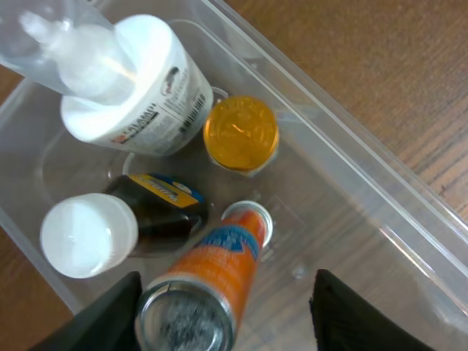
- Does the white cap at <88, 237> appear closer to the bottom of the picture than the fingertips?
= no
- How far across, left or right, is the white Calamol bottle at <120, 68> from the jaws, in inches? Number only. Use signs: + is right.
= -1.6
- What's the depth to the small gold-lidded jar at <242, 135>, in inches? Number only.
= 6.5
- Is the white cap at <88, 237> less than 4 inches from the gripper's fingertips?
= yes
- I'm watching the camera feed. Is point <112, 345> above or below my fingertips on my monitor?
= below
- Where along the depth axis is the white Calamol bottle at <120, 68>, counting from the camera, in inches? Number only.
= 4.7
